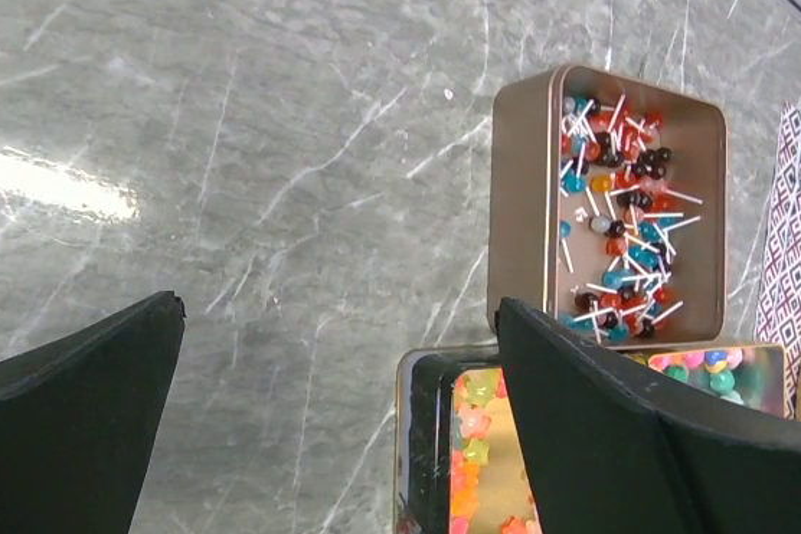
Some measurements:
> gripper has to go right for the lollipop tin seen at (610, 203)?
yes
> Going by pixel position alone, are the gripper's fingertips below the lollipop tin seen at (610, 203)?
Yes.
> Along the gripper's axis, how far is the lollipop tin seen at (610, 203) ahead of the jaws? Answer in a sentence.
Ignoring sideways offset, the lollipop tin seen at (610, 203) is ahead of the fingertips along the gripper's pointing direction by 22.5 cm.
